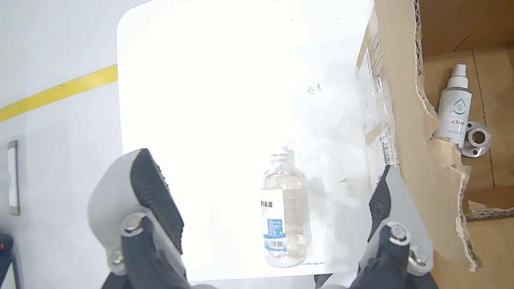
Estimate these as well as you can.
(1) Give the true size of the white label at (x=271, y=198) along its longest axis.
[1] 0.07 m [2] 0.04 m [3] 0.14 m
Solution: [1] 0.07 m
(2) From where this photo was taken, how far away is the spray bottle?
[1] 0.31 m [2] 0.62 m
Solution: [1] 0.31 m
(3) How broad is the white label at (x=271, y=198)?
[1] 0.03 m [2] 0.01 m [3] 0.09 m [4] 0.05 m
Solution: [1] 0.03 m
